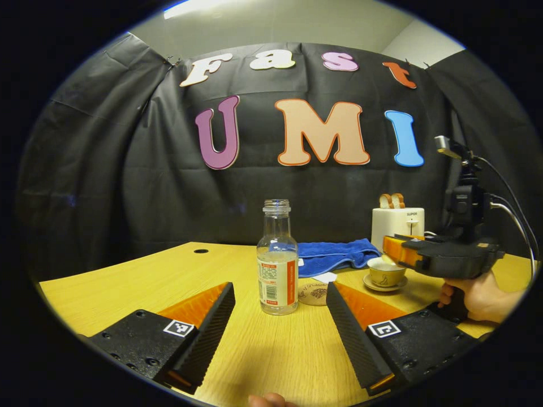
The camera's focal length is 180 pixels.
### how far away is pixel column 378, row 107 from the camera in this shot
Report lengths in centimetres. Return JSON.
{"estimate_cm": 59.7}

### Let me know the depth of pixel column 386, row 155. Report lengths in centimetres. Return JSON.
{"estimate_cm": 61.0}

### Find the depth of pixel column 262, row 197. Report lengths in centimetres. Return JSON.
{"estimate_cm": 70.5}

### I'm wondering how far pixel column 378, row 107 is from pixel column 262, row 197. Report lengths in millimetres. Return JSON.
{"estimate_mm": 696}

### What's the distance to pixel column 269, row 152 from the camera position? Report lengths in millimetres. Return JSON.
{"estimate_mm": 672}

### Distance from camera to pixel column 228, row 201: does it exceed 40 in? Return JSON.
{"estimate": false}

